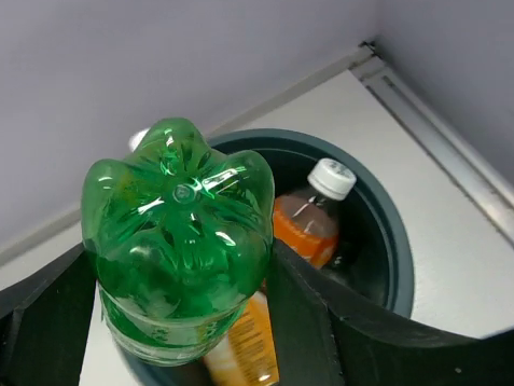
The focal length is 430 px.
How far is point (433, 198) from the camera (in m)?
0.530
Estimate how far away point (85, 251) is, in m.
0.133
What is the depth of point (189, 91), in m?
0.625
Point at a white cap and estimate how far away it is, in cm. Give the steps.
Location: (331, 178)
Edges: (314, 166), (349, 191)
Span in pixels = sqrt((349 - 314)^2 + (191 - 166)^2) = 43 px
Actual span: about 3.0 cm
Distance = focal length * actual span / span in pixels = 430 * 3.0 / 43 = 30.0 cm
